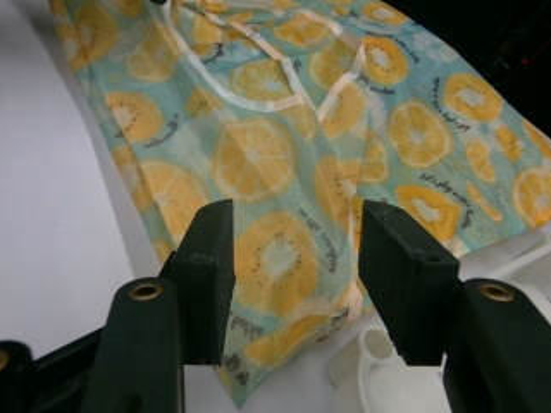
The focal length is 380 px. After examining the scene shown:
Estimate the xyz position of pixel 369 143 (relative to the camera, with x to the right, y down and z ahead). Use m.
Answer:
(0.067, -0.045, 0.267)

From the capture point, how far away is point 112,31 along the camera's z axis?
25.7cm

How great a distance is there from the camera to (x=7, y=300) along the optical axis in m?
0.160

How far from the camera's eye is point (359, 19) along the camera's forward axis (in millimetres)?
331

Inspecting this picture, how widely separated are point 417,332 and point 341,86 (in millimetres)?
184

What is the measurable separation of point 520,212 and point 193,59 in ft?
0.814

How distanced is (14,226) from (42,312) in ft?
0.162

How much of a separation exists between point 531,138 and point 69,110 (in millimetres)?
334

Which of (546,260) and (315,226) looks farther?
(546,260)

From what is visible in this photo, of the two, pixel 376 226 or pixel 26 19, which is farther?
pixel 26 19

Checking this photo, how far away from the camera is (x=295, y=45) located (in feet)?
0.880

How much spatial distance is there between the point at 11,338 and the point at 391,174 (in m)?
0.234

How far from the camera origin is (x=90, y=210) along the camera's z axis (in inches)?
7.83

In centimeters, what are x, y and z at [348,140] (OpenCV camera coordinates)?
(4.1, -3.8, 21.3)

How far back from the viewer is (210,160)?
198mm

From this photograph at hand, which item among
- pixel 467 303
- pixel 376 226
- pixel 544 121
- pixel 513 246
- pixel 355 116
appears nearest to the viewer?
pixel 467 303

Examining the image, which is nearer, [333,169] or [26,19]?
[333,169]

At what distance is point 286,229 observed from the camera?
18.1cm

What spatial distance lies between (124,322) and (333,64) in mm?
233

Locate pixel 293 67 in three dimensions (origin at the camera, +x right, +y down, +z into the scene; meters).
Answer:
(0.012, -0.092, 0.249)

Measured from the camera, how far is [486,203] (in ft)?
0.868

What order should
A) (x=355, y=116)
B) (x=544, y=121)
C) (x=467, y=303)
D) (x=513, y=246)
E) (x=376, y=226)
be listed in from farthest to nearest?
(x=544, y=121) > (x=513, y=246) > (x=355, y=116) > (x=376, y=226) > (x=467, y=303)

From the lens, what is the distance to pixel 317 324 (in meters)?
0.168
